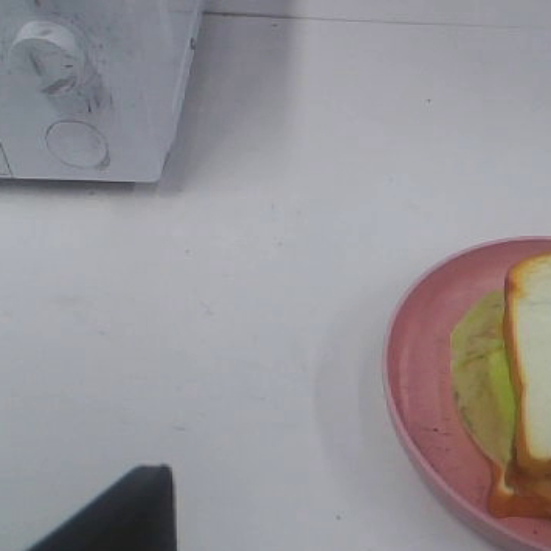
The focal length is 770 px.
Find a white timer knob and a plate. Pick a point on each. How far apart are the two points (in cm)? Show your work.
White timer knob: pixel (47, 48), depth ≈ 41.3 cm
Plate: pixel (453, 467), depth ≈ 40.1 cm
Gap in the image plane ≈ 30.6 cm
Depth gap = 41.3 - 40.1 = 1.2 cm
Straight-line distance = sqrt(gap in the image plane^2 + depth gap^2) = sqrt(30.6^2 + 1.2^2) = 30.6 cm
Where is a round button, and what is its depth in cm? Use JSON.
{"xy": [75, 142], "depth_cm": 47.7}
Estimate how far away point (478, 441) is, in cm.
39.4
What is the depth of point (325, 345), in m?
0.452
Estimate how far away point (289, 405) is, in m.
0.423
